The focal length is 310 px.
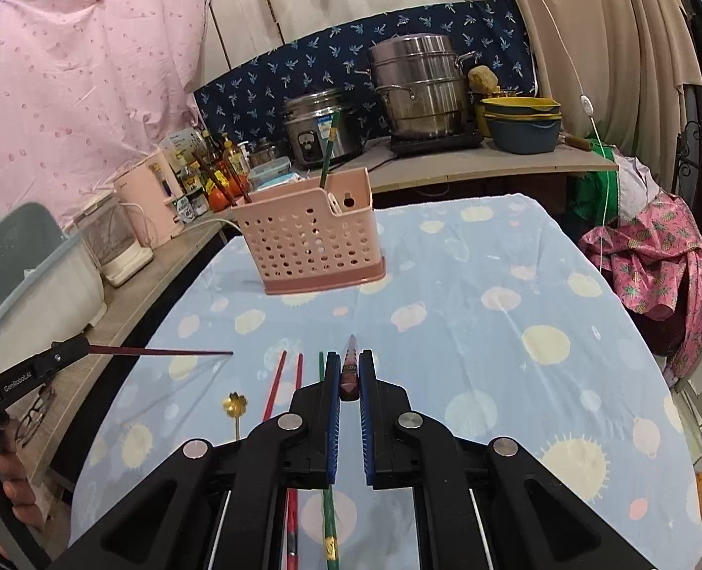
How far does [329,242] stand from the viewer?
396 millimetres

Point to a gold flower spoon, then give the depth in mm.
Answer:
[235, 406], 289 mm

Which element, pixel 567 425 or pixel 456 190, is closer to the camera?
pixel 567 425

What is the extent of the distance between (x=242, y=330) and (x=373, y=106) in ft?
3.517

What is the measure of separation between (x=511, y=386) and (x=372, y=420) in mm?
218

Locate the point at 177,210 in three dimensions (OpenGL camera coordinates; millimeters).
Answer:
(-543, 234, -831)

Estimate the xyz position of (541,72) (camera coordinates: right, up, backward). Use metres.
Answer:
(0.685, 0.768, -0.740)

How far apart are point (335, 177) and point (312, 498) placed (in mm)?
377

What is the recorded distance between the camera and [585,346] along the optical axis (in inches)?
9.34

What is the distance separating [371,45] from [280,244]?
1005 millimetres

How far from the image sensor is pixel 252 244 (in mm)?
413

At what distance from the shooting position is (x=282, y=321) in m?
0.393

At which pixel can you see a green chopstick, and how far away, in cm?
(329, 512), 18.8 cm

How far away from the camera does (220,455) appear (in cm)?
6.4

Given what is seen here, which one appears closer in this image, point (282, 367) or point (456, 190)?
point (282, 367)

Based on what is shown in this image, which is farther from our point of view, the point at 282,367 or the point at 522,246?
the point at 522,246

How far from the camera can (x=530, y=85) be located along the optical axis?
0.787 m

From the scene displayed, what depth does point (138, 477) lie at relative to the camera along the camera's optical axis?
229mm

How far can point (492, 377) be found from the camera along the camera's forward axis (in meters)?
0.251
